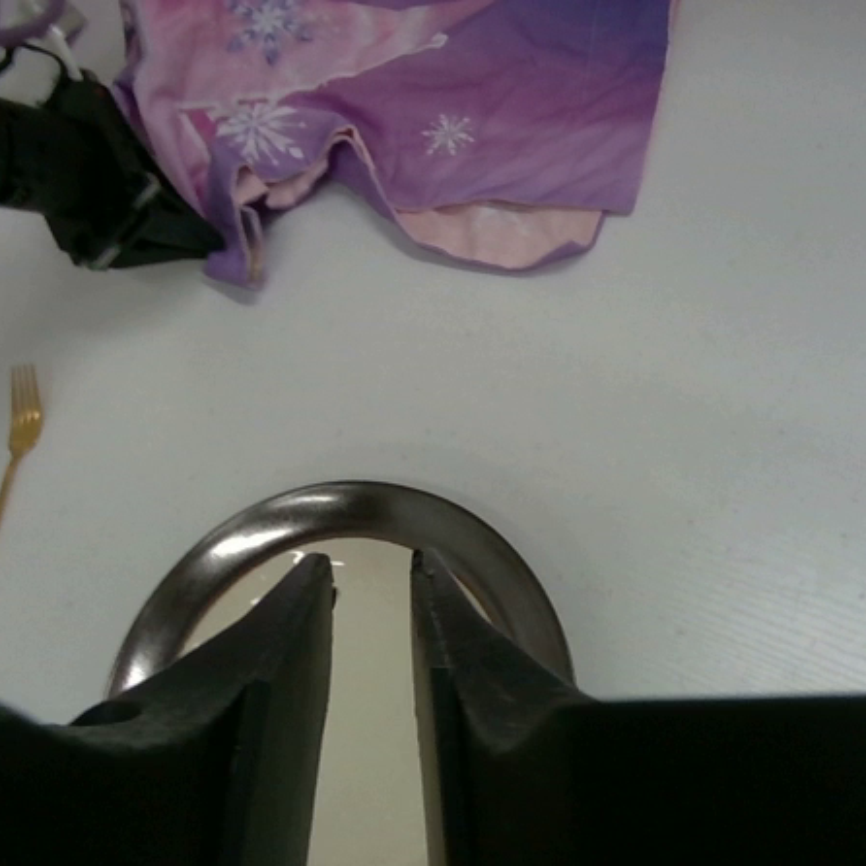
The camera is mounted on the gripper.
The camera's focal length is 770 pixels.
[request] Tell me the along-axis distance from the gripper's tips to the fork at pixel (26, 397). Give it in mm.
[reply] I'd say 292 mm.
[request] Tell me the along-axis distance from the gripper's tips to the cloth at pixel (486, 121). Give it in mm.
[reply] I'd say 418 mm.
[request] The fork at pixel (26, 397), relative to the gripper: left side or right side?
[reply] Confirmed: left.
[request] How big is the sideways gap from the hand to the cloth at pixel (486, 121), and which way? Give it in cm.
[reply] 6.5 cm to the right, more or less.
